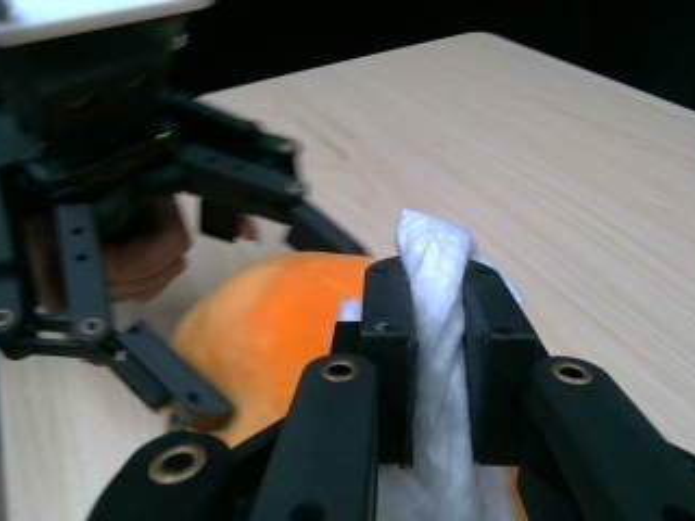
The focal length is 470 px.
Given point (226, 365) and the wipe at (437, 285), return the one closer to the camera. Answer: The wipe at (437, 285) is closer to the camera.
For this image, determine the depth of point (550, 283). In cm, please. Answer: I'd say 28.1cm.
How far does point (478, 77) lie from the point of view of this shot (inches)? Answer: About 20.5in.
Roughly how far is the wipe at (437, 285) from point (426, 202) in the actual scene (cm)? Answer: ~26.1cm
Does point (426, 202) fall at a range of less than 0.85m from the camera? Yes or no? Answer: yes
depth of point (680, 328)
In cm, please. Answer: It's about 25.0cm away.
